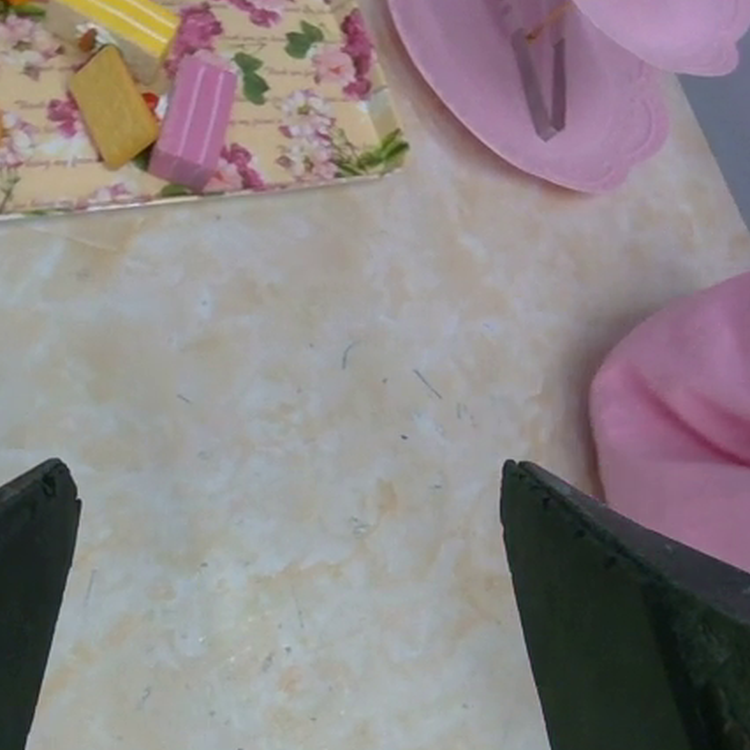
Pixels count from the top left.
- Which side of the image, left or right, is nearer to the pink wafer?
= left
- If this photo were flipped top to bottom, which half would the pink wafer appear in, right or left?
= left
